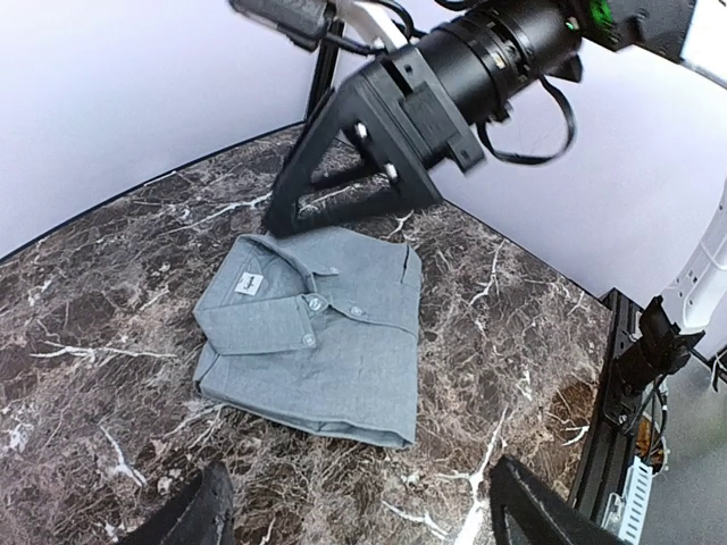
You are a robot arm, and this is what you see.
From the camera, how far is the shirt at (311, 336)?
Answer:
36.6 centimeters
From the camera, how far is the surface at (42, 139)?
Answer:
37.3 centimeters
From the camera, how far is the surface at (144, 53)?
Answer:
43.2 centimeters
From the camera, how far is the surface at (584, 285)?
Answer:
66.5 centimeters
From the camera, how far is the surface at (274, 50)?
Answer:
63.2 centimeters
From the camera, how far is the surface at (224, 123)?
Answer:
64.5 centimeters
